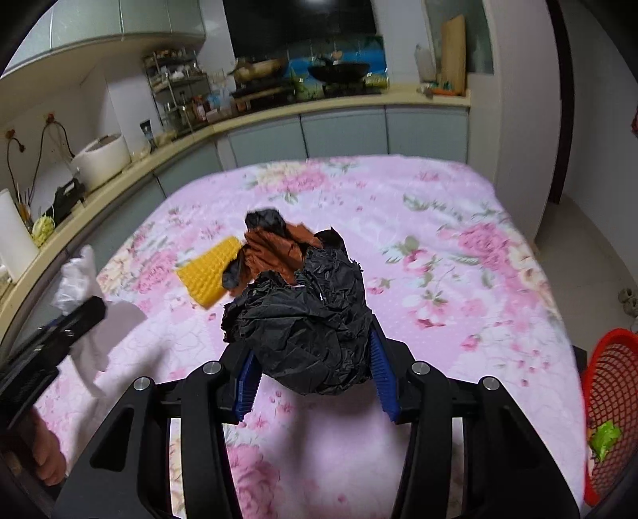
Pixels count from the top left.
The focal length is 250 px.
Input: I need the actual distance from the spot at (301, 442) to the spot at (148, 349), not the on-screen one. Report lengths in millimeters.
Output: Roughly 174 mm.
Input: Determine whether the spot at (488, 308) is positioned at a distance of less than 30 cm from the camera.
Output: Yes
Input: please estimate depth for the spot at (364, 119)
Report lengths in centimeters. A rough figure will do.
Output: 89 cm from the camera.
